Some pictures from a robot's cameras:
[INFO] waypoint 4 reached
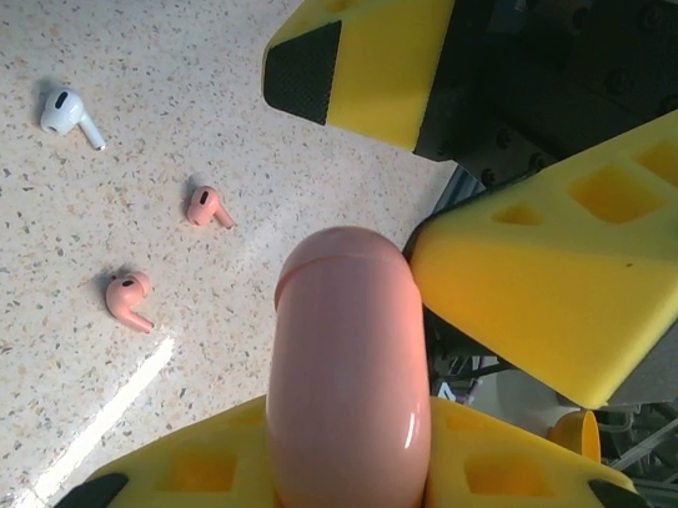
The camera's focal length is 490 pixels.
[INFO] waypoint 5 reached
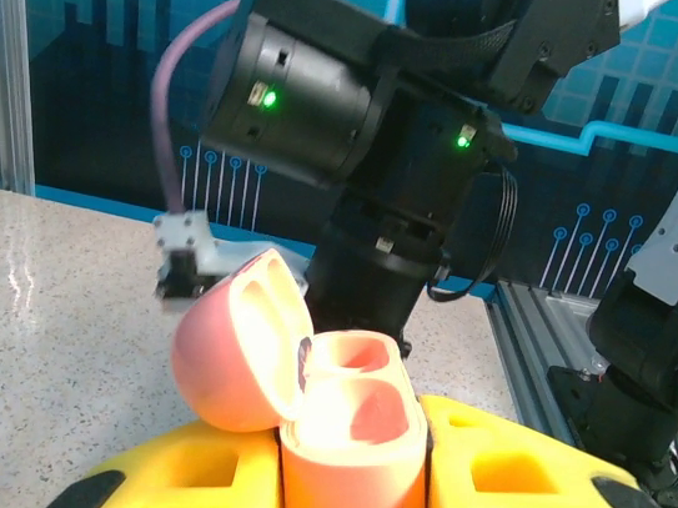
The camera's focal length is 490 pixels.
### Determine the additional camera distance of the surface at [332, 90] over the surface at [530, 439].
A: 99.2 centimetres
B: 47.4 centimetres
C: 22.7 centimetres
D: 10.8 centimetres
D

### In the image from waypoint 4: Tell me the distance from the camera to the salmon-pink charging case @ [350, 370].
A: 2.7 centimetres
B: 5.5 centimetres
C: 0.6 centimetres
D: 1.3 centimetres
B

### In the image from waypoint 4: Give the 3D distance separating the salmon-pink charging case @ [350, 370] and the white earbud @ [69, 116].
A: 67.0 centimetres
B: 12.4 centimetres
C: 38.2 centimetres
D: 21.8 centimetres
D

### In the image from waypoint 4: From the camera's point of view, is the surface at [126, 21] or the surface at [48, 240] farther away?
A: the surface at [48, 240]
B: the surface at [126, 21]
B

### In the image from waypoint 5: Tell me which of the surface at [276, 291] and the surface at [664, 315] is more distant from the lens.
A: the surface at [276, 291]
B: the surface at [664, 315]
B

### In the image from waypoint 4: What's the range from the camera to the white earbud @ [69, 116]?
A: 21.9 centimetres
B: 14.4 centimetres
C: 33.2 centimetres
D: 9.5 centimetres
A

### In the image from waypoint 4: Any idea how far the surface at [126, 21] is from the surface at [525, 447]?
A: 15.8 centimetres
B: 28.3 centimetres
B

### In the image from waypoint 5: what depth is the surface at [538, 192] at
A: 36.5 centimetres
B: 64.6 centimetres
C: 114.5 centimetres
B

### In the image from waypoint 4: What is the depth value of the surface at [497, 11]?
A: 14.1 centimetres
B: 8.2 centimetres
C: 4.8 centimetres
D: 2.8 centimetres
A

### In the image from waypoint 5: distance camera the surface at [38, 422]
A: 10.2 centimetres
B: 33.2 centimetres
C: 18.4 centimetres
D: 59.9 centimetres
B

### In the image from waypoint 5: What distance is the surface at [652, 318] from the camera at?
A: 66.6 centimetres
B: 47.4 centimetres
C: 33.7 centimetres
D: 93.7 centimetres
C

